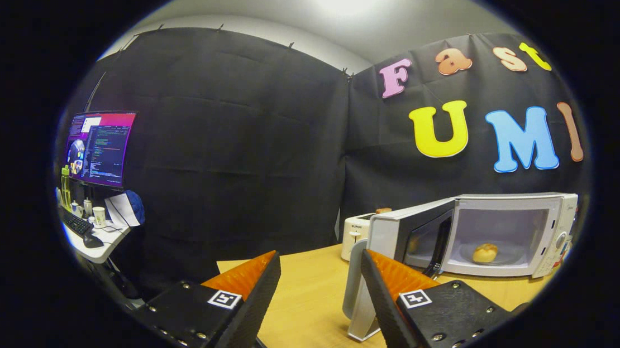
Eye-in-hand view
- Along the viewing direction, how far away is the surface at column 314, row 209, in m? Leave out the unit.
= 0.976
- Which is nearer in depth, the surface at column 387, row 153 or the surface at column 346, row 118?
= surface at column 387, row 153
- Camera distance of the surface at column 197, row 241, in m? Leave out the unit.
= 0.668
- Report the depth value at the surface at column 345, row 185. Give it in m. Leave out the unit.
= 1.084
